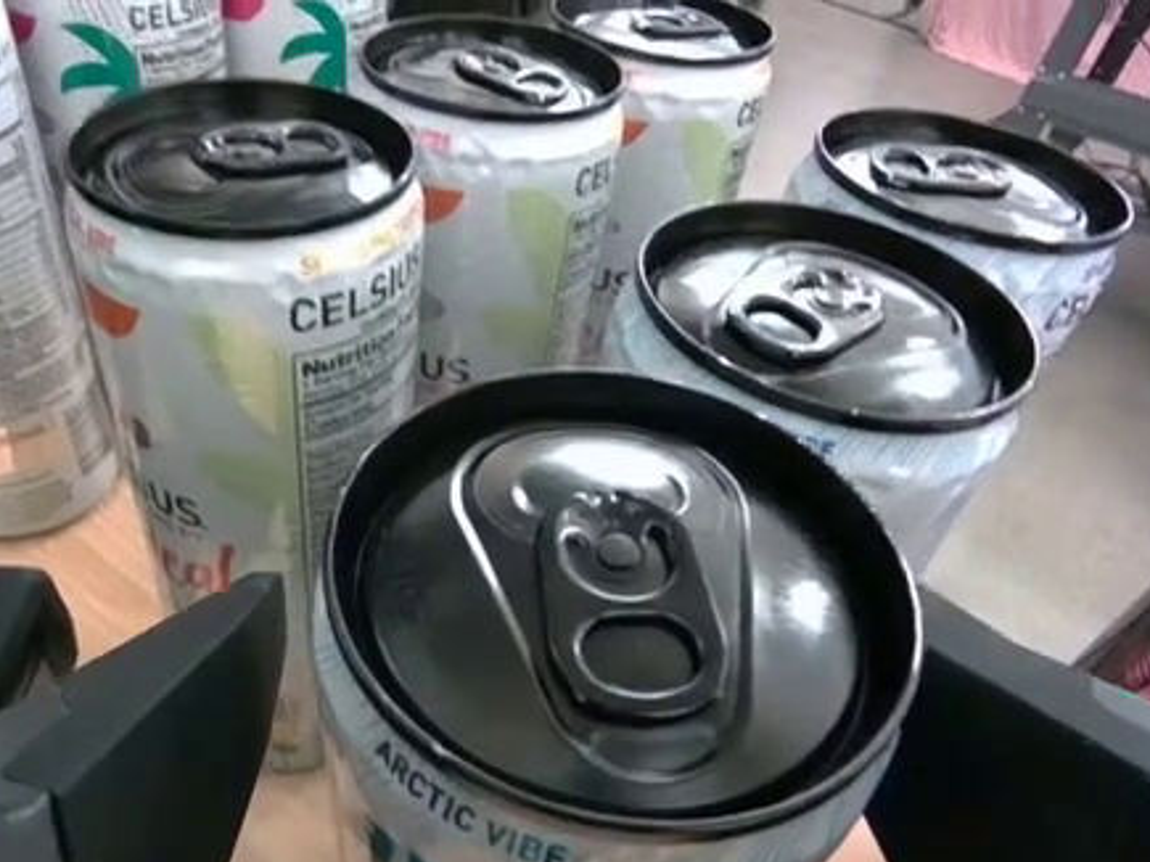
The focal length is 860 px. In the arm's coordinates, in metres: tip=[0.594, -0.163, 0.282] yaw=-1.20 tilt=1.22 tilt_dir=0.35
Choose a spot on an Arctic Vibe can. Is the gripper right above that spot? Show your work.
Arctic Vibe can: at (604, 662)
Spot straight below the gripper: (561, 615)
Gap right in the image: about -0.001 m
Gap up in the image: about -0.023 m
Image right, in the arm's axes = (cos(yaw), sin(yaw)) = (cos(-1.20), sin(-1.20)) = (0.362, -0.932)
Image up, in the arm's axes = (-sin(yaw), cos(yaw)) = (0.932, 0.362)
Move = gap right * image right + gap up * image up = -0.001 * (0.362, -0.932) + (-0.023) * (0.932, 0.362) = (-0.022, -0.007) m
Goal = tip + move = (0.594, -0.163) + (-0.022, -0.007) = (0.572, -0.170) m
Distance to move = sqrt((-0.022)^2 + (-0.007)^2) = 0.023 m
Lined up (within 0.02 m)? 0.023 >= 0.02, so no
